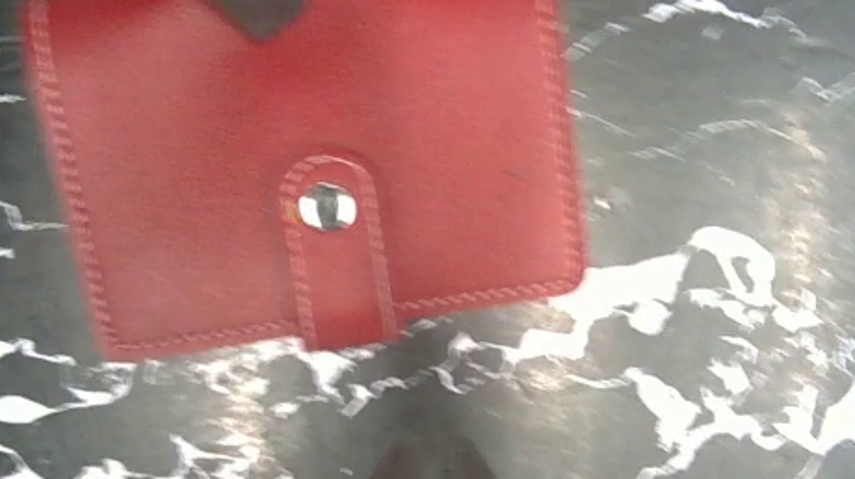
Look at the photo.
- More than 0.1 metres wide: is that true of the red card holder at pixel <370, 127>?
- No
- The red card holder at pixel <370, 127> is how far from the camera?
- 16.0 centimetres
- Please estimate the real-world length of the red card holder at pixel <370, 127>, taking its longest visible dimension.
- 10.2 centimetres
